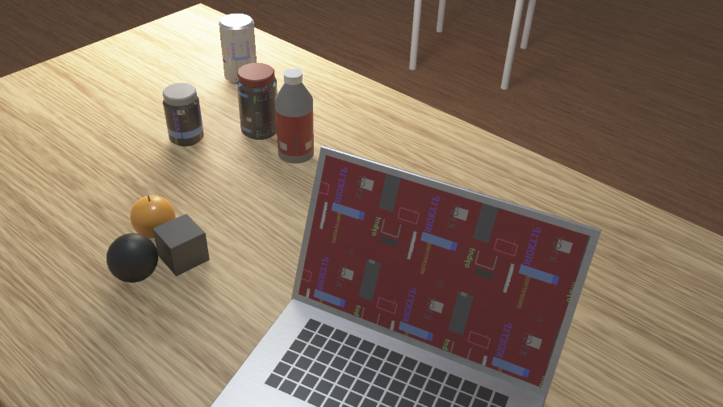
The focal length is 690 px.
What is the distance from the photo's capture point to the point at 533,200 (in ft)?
3.612

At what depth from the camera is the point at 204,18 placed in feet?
5.200

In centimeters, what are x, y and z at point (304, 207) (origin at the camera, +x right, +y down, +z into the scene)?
(-8.9, 0.6, 107.2)

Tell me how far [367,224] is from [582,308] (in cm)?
32.3

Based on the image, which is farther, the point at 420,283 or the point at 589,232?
the point at 420,283

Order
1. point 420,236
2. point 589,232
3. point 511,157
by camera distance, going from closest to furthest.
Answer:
point 589,232, point 420,236, point 511,157

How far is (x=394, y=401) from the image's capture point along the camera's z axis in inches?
31.02

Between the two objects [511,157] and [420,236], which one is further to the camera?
[511,157]

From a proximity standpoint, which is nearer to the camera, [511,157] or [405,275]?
[405,275]

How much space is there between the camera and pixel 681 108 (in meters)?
2.613

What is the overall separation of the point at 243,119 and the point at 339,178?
40.4cm

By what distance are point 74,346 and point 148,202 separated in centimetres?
22.7

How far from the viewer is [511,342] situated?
802mm

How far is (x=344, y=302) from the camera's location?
0.878 meters

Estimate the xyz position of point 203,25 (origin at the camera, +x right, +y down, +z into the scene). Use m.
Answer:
(-0.358, -0.404, 1.559)

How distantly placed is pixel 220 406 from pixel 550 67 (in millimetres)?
2401

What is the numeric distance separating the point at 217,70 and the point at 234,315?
2.180ft

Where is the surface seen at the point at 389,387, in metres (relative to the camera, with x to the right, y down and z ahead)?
(0.033, 0.215, 0.803)

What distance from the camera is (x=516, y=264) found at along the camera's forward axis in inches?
30.79

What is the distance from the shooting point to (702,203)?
7.107ft

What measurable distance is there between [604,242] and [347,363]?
451mm

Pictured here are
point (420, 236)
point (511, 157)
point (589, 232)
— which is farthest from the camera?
point (511, 157)

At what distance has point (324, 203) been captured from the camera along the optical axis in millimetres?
861
